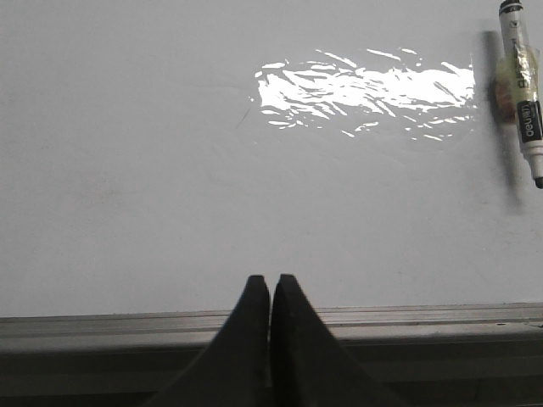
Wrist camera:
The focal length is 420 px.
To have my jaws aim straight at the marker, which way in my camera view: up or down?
up
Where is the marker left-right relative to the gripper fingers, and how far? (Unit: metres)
right: 0.172
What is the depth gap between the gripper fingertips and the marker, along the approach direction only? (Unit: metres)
0.197
